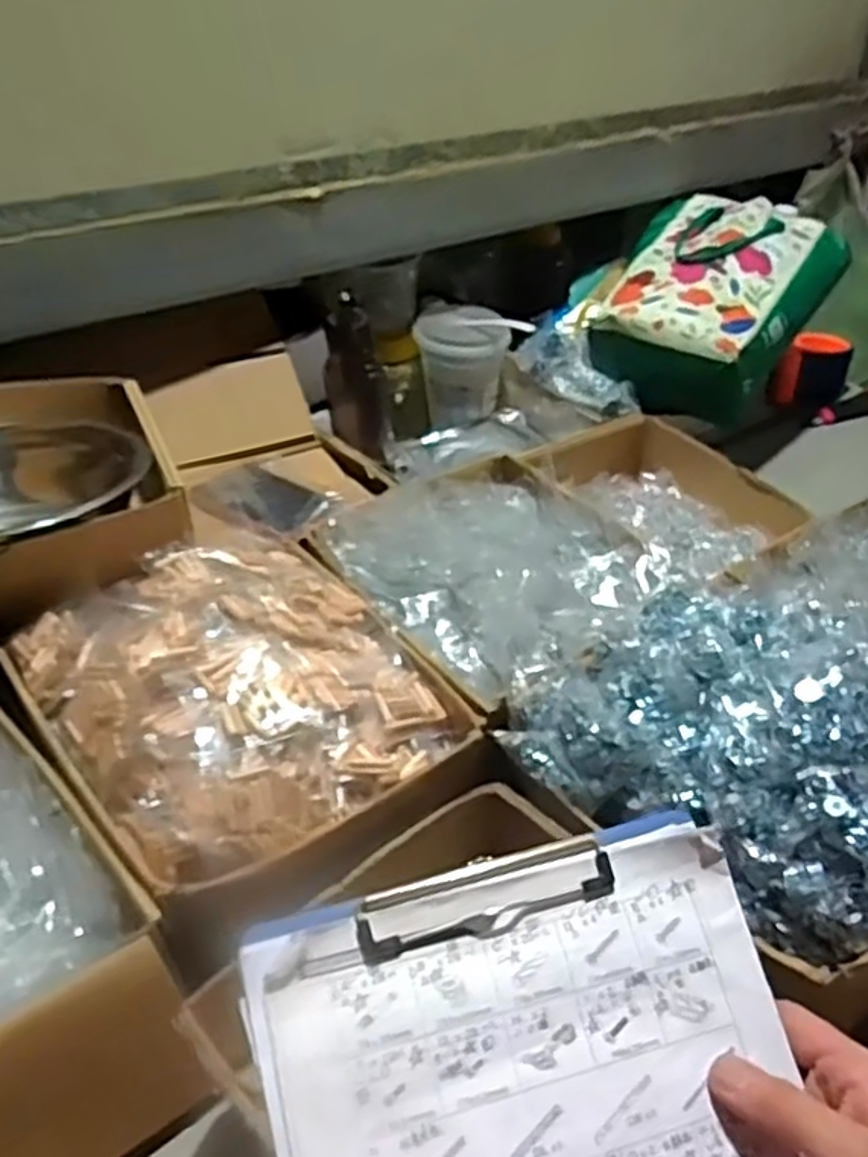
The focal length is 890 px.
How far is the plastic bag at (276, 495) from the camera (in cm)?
88.5
